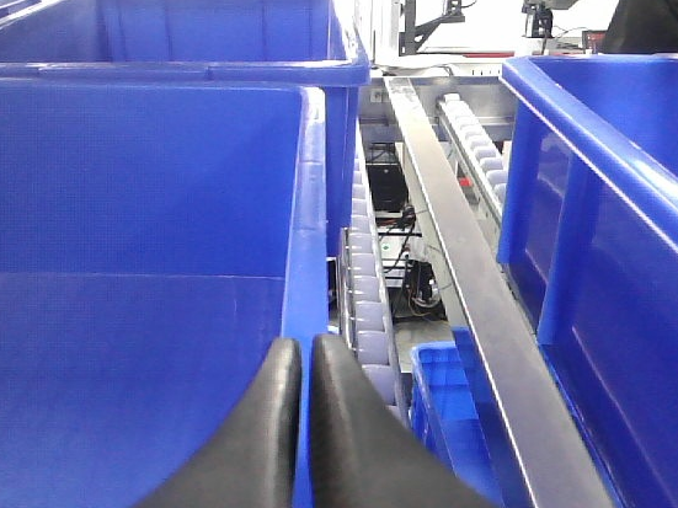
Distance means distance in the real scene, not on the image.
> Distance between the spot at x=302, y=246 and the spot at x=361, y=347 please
Roughly 21.0 cm.
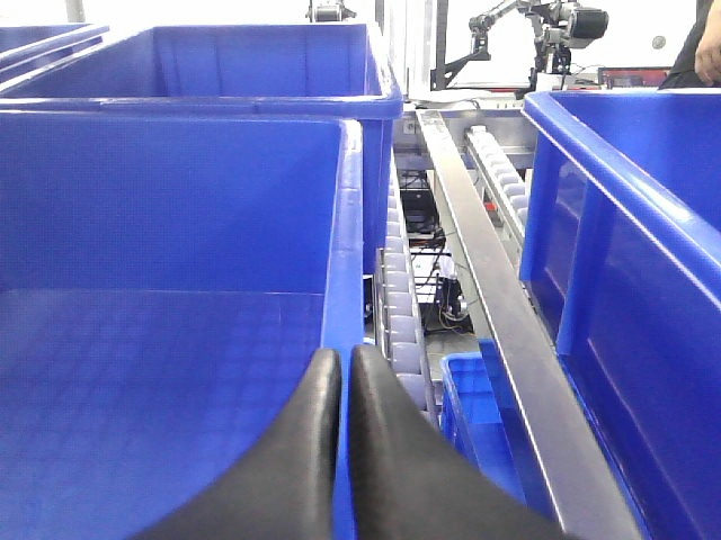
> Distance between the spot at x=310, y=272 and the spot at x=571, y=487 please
Roughly 26.1 cm.
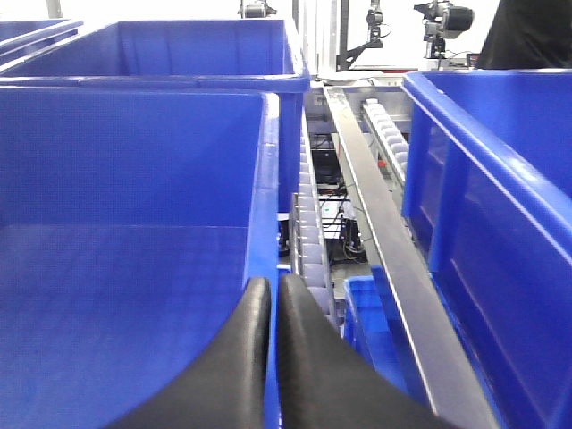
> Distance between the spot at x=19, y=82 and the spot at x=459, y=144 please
Roughly 42.3 cm.
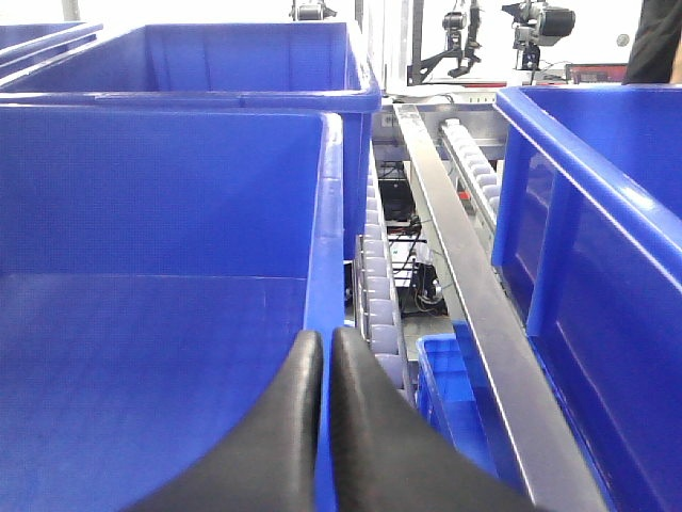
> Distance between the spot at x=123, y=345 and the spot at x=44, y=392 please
Roughly 6.3 cm.
